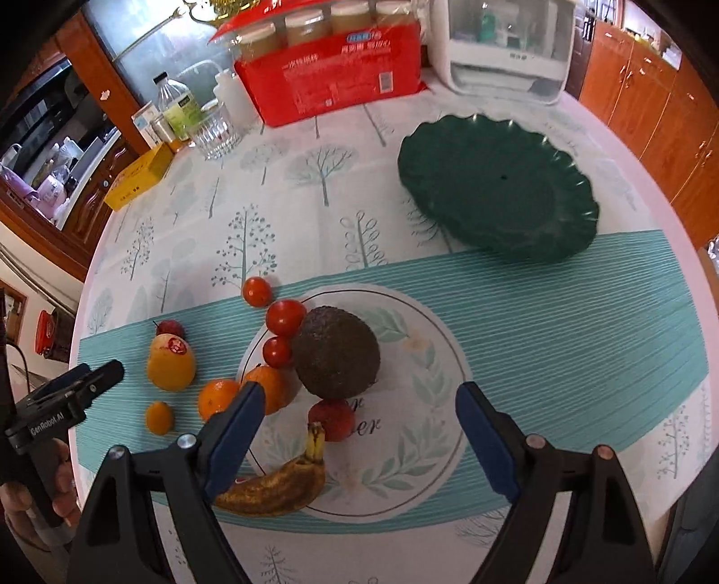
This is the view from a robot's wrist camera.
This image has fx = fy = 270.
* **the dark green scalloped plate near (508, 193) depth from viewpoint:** 9.8in
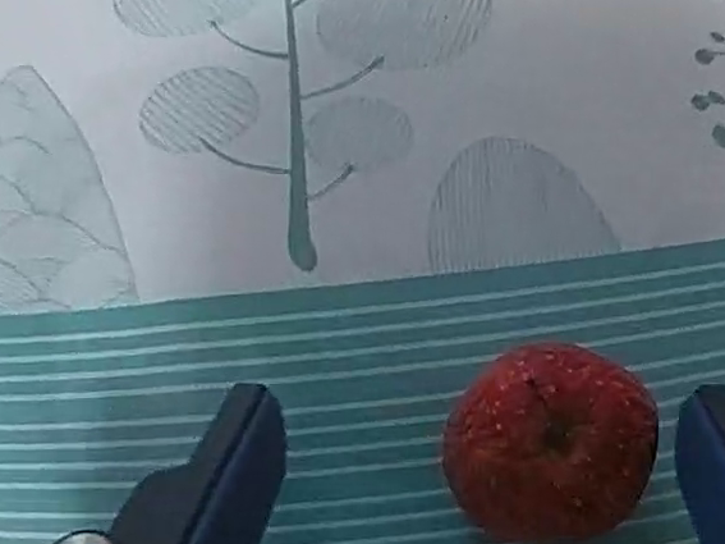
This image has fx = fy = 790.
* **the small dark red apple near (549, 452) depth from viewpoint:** 4.2in
